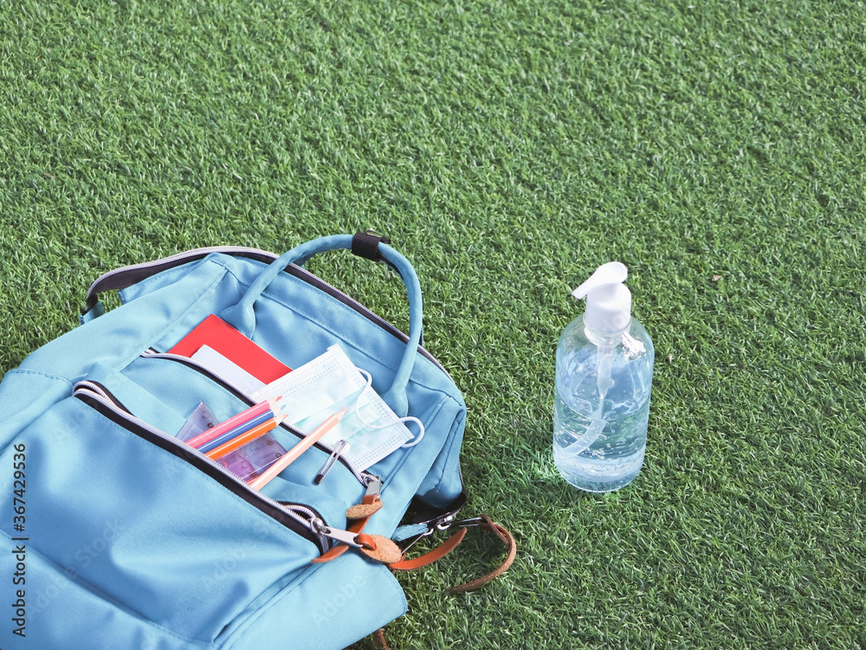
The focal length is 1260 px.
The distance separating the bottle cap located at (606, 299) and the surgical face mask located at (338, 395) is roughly 8.9 inches.
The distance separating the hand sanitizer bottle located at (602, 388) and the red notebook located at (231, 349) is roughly 11.8 inches.
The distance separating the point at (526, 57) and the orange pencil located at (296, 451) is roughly 22.3 inches.
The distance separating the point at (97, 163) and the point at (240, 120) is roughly 5.8 inches.
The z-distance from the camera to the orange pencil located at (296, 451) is 37.0 inches.
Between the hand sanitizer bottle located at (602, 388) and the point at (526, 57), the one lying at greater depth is the point at (526, 57).
